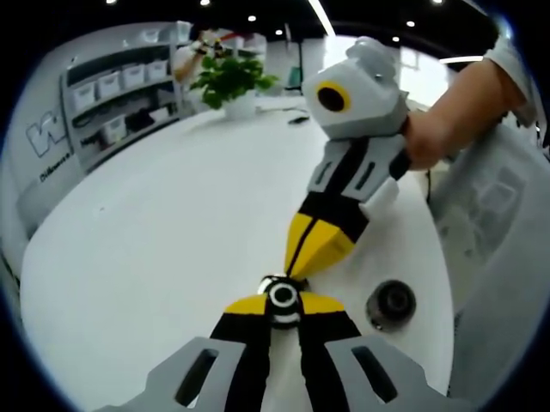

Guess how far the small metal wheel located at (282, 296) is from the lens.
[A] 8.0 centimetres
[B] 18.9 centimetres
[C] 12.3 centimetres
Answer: [C] 12.3 centimetres
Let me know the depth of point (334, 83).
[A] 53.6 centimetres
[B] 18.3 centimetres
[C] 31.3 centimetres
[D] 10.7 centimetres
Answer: [D] 10.7 centimetres
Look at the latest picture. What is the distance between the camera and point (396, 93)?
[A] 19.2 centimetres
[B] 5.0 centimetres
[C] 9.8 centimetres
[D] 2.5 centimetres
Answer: [C] 9.8 centimetres
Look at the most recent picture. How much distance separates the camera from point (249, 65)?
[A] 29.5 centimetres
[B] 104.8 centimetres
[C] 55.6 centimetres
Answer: [C] 55.6 centimetres
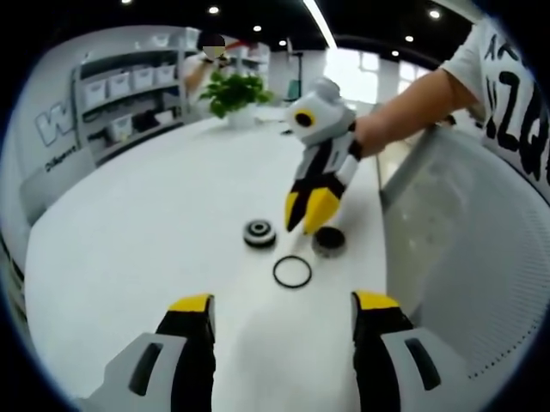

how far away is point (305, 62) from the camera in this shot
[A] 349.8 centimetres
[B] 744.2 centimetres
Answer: [A] 349.8 centimetres
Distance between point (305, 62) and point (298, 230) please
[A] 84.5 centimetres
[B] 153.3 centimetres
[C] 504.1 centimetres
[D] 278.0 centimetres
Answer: [C] 504.1 centimetres
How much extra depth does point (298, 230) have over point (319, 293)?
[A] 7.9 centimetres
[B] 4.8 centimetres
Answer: [A] 7.9 centimetres
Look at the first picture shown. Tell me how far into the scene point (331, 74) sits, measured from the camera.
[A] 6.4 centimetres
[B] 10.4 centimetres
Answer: [B] 10.4 centimetres
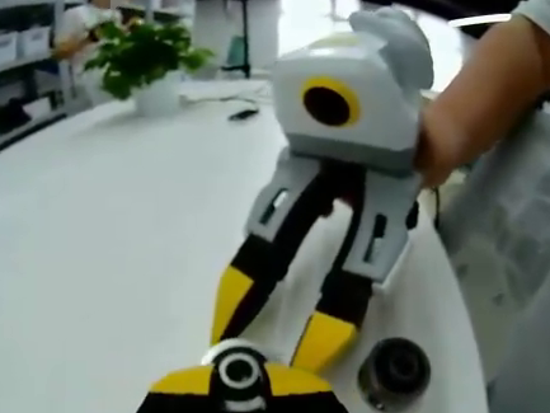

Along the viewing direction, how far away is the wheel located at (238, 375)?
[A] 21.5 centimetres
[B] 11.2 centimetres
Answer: [B] 11.2 centimetres
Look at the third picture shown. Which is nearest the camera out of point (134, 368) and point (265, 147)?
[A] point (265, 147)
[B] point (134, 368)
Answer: [B] point (134, 368)
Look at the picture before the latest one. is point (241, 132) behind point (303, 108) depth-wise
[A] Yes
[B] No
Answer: [A] Yes
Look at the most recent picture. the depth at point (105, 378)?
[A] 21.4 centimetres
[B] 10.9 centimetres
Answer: [B] 10.9 centimetres
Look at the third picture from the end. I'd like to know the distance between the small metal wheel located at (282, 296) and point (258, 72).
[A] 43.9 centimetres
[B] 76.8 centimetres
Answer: [B] 76.8 centimetres
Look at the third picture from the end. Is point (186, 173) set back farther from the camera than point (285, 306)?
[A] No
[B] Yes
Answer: [B] Yes
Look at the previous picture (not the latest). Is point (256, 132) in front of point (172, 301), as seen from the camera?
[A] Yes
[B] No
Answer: [B] No
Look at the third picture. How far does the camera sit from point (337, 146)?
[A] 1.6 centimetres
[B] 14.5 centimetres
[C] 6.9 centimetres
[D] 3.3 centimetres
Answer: [B] 14.5 centimetres
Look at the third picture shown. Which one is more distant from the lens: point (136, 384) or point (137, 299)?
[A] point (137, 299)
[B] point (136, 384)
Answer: [A] point (137, 299)
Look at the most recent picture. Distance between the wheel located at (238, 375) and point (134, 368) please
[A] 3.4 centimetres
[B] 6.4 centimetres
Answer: [B] 6.4 centimetres
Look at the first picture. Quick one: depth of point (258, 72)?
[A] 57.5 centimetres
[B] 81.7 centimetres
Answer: [A] 57.5 centimetres
